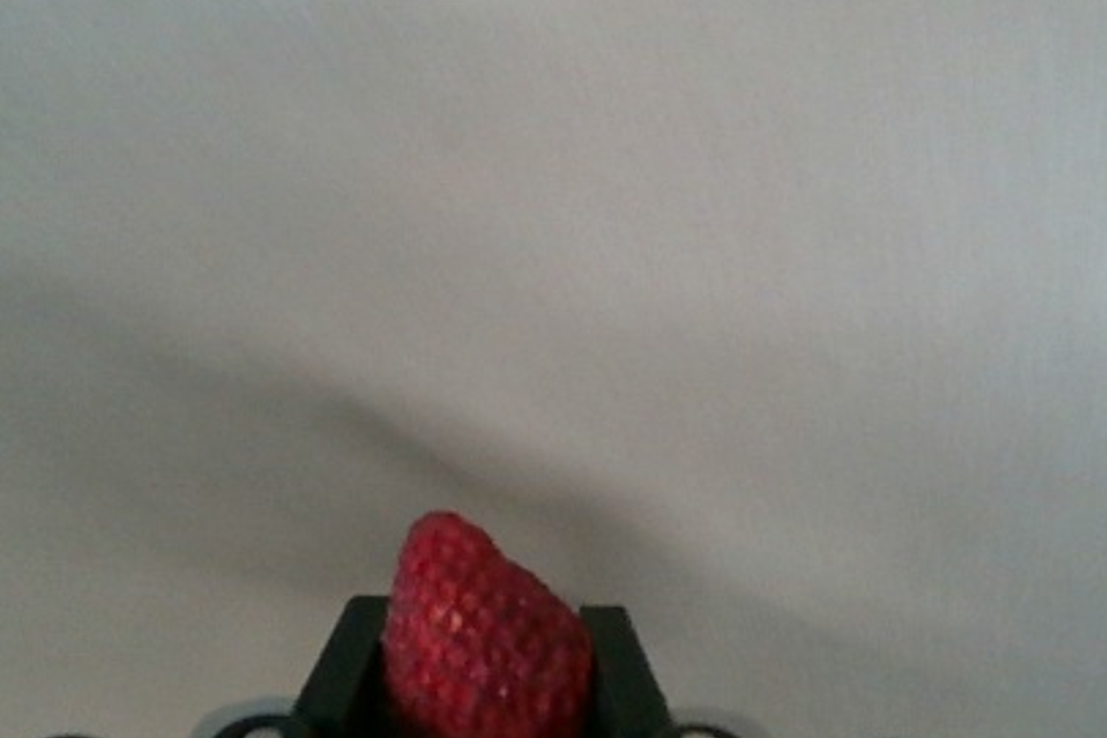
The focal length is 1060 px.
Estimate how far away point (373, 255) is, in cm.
17.7
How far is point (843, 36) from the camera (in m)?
0.167
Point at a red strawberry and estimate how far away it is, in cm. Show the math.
Position in the image: (487, 660)
Endpoints: (384, 669), (594, 669)
Size in the image = 594 - 384 = 210 px
True size ≈ 2.7 cm
Depth = focal length × true size / size in the image = 1060 × 2.7 / 210 = 13.6 cm
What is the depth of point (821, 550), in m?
0.180
